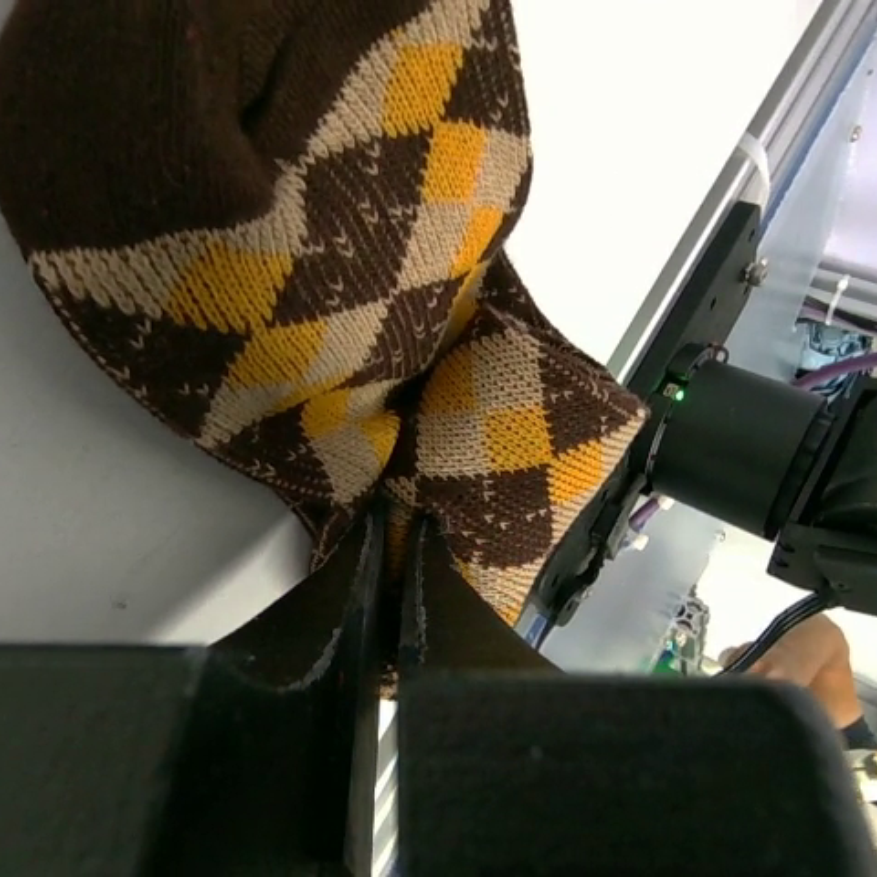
the knit offset from gripper (L/R):
left by 1.4 centimetres
